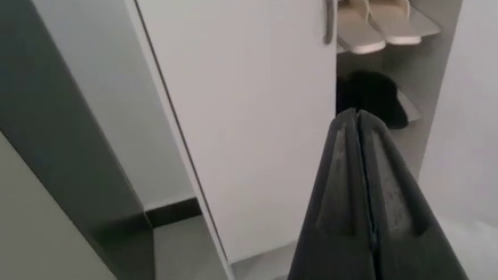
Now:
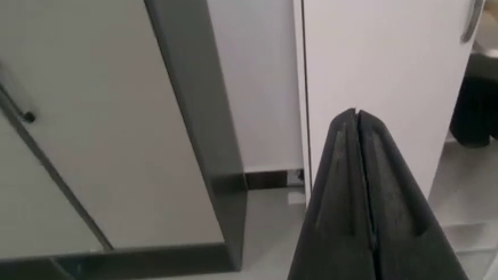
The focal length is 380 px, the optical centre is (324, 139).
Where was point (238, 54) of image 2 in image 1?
[105, 87]
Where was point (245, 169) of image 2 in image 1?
[144, 208]
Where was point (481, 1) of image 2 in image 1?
[333, 3]
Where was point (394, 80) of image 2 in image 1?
[267, 91]
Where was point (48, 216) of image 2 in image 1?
out of view
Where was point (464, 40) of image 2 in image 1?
[326, 42]
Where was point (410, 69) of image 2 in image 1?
[281, 77]
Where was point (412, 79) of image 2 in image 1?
[286, 87]
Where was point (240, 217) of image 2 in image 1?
[147, 260]
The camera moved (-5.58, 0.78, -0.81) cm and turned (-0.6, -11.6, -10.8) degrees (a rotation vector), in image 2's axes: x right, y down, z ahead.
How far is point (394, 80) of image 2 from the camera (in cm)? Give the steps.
In image 1: (267, 91)
Lens distortion: small
With the camera's turn undone = (267, 91) rotated by (0.6, 11.6, 10.8) degrees = (354, 85)
Shift in x = 354 - 394 = -40 px
Pixels from centre = 354 - 324 = 30 px
Depth = (focal length * move right - pixels from centre * move ahead) / shift = (380 * (-5.58) - 30 * (-0.81)) / (-40) = (-2120.4 - (-24.3)) / (-40) = -2096.1 / (-40) = 52.4 cm
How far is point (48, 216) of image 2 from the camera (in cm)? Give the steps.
In image 1: out of view, so can't triangulate
Depth ~ 67.9 cm
